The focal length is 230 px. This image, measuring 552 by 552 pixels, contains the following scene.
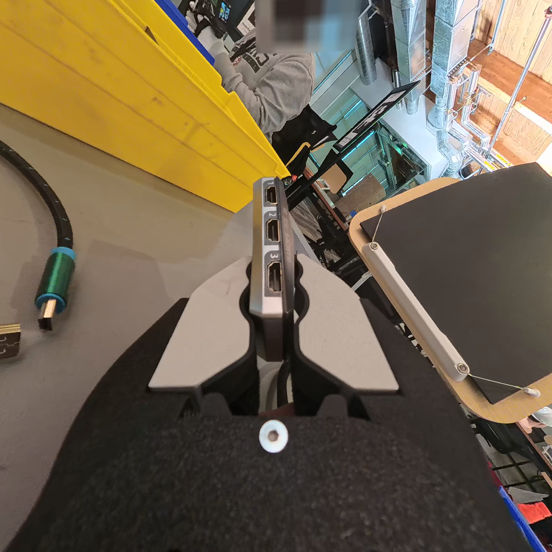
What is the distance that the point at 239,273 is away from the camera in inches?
4.25

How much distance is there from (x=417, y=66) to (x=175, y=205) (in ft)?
17.974

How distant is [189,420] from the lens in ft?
0.170

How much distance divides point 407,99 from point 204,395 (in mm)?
6114

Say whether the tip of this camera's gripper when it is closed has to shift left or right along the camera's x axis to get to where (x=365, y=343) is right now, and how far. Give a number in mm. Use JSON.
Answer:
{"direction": "right", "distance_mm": 29}

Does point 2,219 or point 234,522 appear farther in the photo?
point 2,219

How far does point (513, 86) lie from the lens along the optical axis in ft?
10.016

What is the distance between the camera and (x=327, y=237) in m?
3.021

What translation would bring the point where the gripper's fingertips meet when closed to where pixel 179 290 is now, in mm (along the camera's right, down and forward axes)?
(-78, 22, 46)

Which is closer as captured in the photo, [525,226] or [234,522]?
[234,522]

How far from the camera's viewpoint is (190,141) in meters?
0.235

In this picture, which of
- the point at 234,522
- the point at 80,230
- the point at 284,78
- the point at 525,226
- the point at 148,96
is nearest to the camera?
the point at 234,522

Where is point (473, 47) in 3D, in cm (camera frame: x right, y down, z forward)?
(281.9, -326.3, 331.3)

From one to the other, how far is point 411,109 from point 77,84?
20.330ft

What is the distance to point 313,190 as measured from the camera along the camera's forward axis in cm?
270.5

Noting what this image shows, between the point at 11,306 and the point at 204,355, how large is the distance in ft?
0.348

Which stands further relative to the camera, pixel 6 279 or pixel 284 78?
pixel 284 78

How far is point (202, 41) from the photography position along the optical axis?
32.94 inches

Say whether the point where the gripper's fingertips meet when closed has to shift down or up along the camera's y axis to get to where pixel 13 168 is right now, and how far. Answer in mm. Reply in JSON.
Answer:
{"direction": "up", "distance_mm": 57}

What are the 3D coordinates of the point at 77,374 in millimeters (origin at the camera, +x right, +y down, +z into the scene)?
(-95, 47, 110)

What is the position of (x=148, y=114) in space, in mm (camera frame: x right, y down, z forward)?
(-110, -139, 199)

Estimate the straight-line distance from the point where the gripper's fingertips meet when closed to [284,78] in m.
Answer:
1.075

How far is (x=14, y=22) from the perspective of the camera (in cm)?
13.3

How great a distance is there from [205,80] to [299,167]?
3.610ft

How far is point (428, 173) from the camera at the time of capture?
4867 millimetres

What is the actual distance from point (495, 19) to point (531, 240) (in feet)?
15.479

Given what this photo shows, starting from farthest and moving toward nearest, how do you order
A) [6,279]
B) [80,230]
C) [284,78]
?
1. [284,78]
2. [80,230]
3. [6,279]
